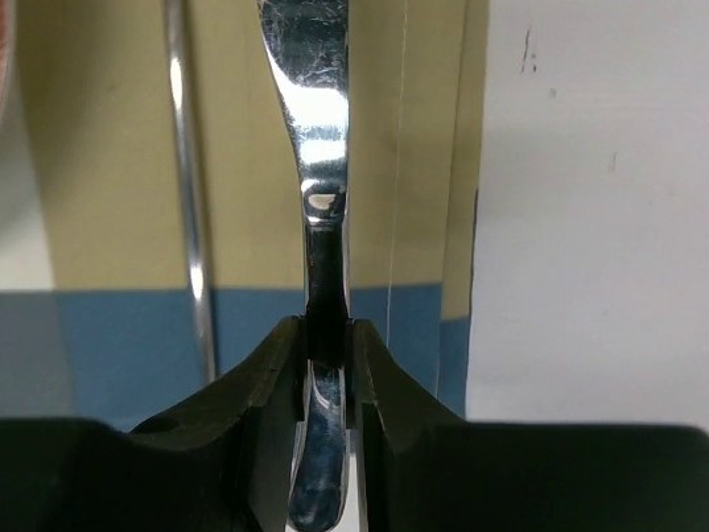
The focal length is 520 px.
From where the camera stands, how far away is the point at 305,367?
136mm

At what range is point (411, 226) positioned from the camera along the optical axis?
0.628 ft

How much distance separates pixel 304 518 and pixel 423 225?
0.348ft

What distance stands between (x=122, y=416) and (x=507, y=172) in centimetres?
17.7

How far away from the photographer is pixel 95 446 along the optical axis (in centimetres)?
3.4

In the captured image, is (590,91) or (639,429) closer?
(639,429)

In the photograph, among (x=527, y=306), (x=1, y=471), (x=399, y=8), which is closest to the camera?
(x=1, y=471)

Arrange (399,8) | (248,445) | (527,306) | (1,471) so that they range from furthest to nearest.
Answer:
1. (527,306)
2. (399,8)
3. (248,445)
4. (1,471)

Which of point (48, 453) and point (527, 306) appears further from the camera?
point (527, 306)

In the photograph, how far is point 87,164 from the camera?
0.17 m

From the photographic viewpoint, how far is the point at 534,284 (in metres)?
0.21

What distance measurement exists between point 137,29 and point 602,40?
6.11 inches

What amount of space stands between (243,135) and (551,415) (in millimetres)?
177

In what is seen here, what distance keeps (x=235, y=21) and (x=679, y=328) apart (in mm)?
216

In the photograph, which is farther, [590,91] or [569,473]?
[590,91]

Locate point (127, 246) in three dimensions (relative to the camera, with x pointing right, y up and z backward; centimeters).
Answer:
(-8.1, 0.7, -18.2)

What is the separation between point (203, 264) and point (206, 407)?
11.1 cm

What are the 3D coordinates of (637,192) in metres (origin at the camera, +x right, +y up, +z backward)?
(0.109, 0.029, -0.200)

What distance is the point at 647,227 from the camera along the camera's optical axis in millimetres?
206

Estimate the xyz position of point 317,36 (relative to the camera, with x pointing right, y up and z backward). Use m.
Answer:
(-0.008, 0.052, -0.116)

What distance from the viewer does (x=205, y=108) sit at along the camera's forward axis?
0.17m

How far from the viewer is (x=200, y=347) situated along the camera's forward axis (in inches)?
7.79

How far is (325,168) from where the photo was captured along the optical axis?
12.6cm
